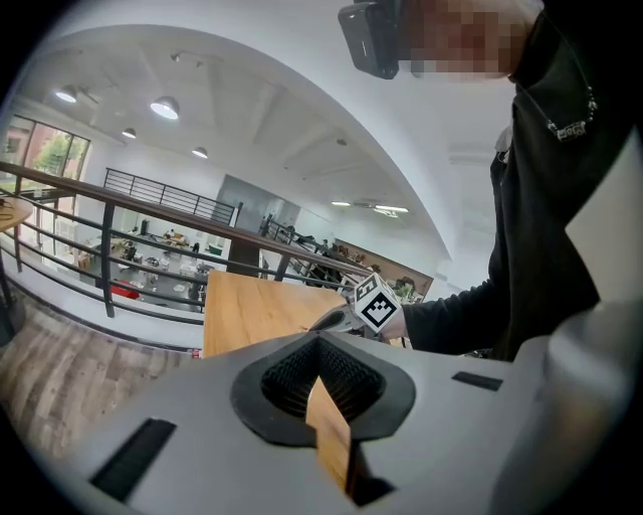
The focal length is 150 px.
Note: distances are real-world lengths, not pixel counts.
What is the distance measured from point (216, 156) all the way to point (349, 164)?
13.396ft

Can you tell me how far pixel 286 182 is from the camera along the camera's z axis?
17.165 feet

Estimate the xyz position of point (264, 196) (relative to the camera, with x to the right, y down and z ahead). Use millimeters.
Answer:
(-2053, -2373, 5231)

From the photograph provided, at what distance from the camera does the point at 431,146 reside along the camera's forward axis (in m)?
1.46

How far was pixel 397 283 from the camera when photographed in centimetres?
302.5

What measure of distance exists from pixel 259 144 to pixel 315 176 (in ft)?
7.05

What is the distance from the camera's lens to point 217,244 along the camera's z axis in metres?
5.05

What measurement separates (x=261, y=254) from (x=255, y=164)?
3130mm

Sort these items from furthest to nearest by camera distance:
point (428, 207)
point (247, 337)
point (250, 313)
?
1. point (428, 207)
2. point (250, 313)
3. point (247, 337)

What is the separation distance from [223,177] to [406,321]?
5838 millimetres

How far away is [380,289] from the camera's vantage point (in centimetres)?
26.0

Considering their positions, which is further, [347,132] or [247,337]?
[347,132]

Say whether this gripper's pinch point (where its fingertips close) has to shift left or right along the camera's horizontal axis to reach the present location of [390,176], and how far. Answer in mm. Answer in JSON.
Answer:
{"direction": "right", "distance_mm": 732}

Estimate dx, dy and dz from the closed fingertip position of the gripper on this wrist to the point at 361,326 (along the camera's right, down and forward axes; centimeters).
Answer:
(7.1, 7.3, 16.4)

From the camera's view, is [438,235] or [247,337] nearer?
[247,337]

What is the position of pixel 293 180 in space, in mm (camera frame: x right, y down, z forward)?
(-990, -3021, 5321)

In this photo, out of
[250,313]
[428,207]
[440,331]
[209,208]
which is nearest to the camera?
[440,331]

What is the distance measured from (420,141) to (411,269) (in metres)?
3.61

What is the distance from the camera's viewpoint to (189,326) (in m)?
1.04

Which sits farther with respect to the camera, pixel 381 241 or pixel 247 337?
pixel 381 241

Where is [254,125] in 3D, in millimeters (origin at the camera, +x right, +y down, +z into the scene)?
(-1709, -3542, 3025)

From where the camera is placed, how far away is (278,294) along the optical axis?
0.82 meters

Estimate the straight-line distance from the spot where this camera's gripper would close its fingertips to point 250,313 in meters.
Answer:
0.56

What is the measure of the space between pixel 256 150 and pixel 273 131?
1.40 metres

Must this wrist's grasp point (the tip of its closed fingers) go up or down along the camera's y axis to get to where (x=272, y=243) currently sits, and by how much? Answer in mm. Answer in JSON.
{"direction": "up", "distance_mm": 159}

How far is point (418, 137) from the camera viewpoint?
50.99 inches

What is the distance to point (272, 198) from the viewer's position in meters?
5.40
